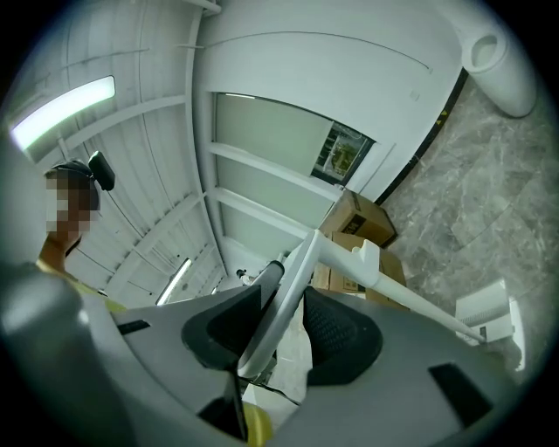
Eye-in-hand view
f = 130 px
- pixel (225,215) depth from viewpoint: 2.91 metres.
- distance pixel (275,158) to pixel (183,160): 1.46 metres.
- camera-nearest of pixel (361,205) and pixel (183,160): Pixel (361,205).
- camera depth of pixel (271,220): 2.30 metres.
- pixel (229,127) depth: 1.54 metres.
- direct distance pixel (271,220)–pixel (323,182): 1.10 metres.
